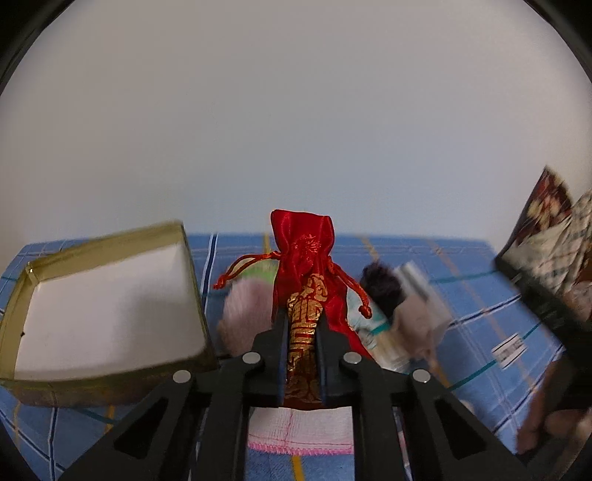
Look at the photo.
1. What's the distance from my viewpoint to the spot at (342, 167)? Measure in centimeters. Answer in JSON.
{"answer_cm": 29.0}
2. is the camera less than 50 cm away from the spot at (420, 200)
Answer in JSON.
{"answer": true}
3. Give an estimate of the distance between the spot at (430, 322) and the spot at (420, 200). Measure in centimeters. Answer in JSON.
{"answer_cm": 24.1}
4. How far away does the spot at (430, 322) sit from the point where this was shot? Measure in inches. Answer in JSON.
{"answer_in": 7.2}
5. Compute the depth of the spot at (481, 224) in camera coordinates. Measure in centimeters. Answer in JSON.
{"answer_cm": 41.3}
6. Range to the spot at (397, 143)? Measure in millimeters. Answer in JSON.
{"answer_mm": 276}
